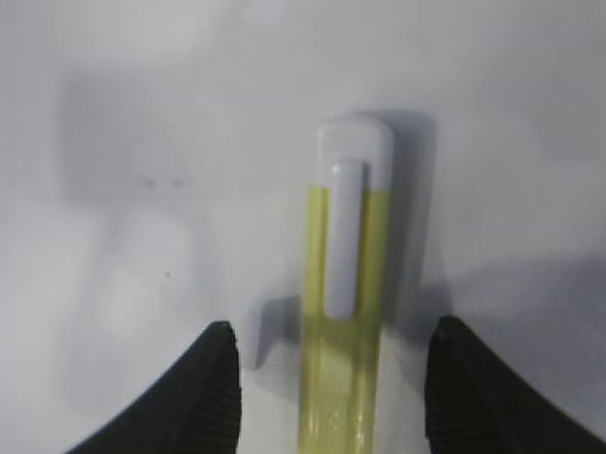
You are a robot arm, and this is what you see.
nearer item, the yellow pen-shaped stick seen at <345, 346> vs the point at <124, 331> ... yellow pen-shaped stick seen at <345, 346>
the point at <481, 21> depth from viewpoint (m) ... 0.102
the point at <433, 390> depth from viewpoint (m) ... 0.113
